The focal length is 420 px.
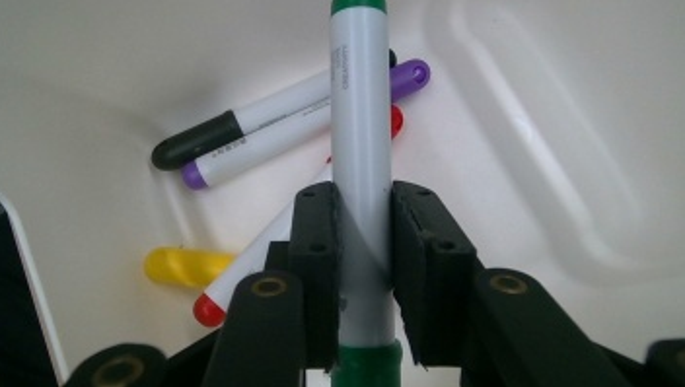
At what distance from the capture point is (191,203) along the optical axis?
0.208m

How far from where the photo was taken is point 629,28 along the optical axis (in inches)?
7.16

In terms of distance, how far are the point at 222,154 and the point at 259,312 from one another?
14.9cm

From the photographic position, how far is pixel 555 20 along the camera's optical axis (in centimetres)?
20.7

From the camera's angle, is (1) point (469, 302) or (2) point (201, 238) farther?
(2) point (201, 238)

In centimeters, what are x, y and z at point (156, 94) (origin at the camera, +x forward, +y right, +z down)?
(18.8, -8.4, -4.5)

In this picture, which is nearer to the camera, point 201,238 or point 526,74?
point 201,238

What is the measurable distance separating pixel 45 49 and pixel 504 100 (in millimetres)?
208

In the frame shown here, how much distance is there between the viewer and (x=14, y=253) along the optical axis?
121 mm

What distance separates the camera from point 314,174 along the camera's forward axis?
0.209 m

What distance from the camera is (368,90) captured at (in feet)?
0.331

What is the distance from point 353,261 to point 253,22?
0.412 ft

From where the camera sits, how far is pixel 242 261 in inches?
7.25

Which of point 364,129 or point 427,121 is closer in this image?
point 364,129

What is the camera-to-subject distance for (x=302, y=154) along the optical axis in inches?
8.25

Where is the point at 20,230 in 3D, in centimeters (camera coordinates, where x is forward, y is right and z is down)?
(12.4, -9.8, 1.1)

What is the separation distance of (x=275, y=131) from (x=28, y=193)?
10.5cm

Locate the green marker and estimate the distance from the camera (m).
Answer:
(359, 100), 0.100 m
